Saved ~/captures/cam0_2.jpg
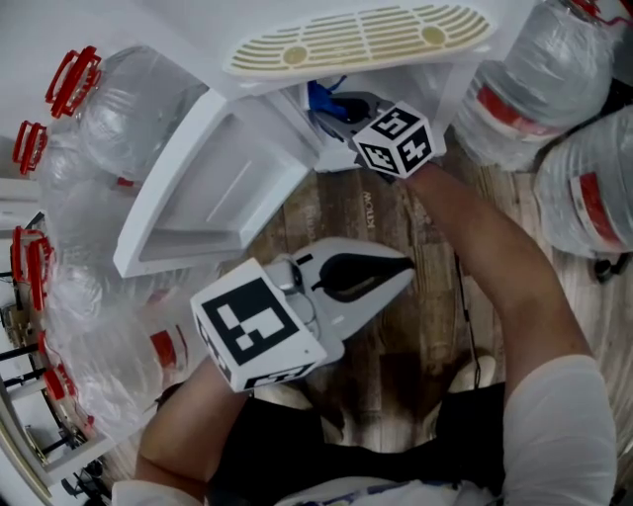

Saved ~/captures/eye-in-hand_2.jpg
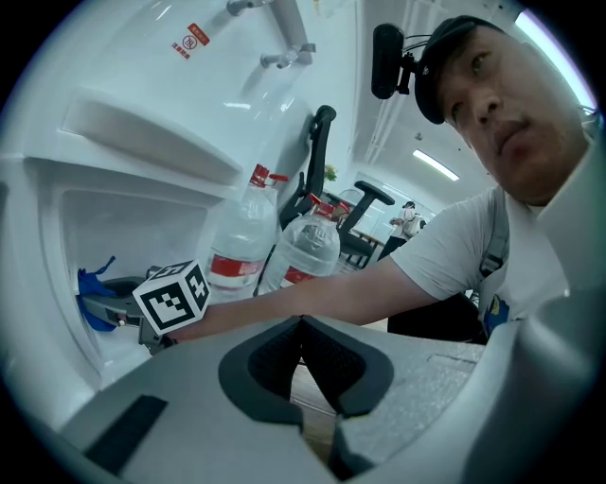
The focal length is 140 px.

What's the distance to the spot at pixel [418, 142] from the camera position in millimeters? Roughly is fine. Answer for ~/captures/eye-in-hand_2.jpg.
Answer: 1584 mm
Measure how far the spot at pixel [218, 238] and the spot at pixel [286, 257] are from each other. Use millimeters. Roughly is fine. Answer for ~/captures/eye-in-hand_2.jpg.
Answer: 246 mm
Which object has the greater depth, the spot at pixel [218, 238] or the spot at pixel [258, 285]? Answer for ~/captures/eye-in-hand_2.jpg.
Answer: The spot at pixel [258, 285]
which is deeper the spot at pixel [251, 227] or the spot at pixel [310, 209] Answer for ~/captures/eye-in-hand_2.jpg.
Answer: The spot at pixel [310, 209]
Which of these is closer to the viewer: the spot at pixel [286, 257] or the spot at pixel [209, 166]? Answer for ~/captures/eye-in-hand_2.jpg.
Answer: The spot at pixel [209, 166]
